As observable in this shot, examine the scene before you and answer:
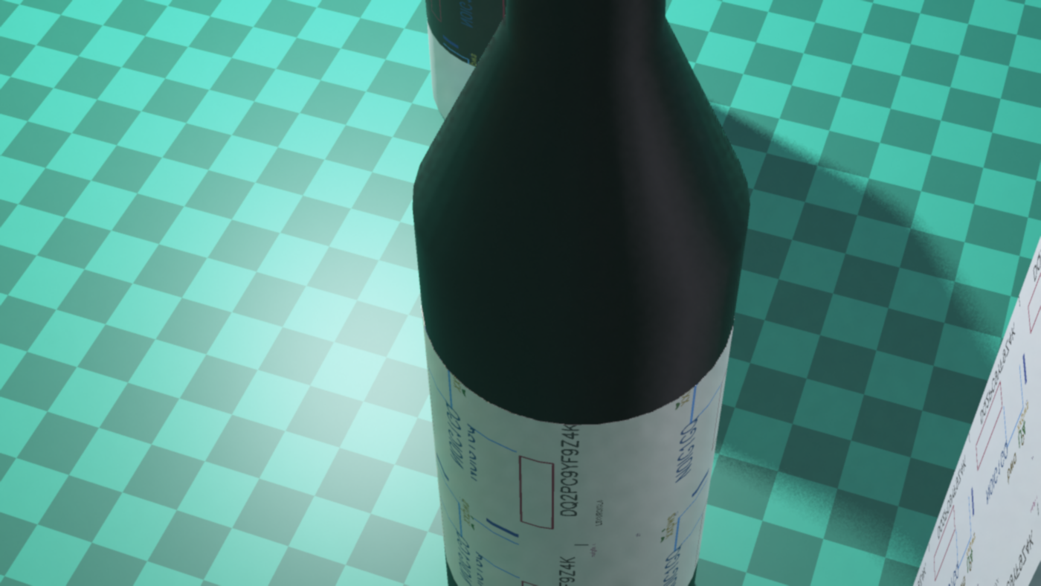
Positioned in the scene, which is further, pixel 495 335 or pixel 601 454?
pixel 601 454

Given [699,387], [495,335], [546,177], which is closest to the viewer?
[546,177]

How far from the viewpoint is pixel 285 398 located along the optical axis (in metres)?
0.56

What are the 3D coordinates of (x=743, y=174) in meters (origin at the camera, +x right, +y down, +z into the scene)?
(0.050, -0.027, 0.360)

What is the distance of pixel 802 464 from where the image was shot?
0.54 metres

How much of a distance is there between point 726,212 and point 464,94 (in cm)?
6.2

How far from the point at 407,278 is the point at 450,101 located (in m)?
0.08

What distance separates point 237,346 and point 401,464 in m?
0.08

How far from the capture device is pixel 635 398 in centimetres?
36.0

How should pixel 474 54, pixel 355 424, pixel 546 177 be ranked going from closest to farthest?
pixel 546 177 < pixel 355 424 < pixel 474 54

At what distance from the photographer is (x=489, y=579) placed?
437 mm

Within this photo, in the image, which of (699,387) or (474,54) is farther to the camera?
(474,54)

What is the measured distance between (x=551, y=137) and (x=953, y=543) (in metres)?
0.16

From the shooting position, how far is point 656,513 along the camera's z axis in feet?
1.33

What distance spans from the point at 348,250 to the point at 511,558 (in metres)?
0.21

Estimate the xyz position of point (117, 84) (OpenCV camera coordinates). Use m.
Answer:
(-0.165, -0.085, 0.655)

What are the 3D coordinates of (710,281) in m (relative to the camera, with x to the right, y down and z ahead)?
(0.041, -0.002, 0.344)

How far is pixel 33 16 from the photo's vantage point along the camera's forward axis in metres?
0.68

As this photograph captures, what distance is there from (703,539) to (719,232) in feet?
0.65

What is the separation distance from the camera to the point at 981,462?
1.217 feet

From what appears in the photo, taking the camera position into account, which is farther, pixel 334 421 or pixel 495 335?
pixel 334 421

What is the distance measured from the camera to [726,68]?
0.66 m

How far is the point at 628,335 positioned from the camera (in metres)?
0.34
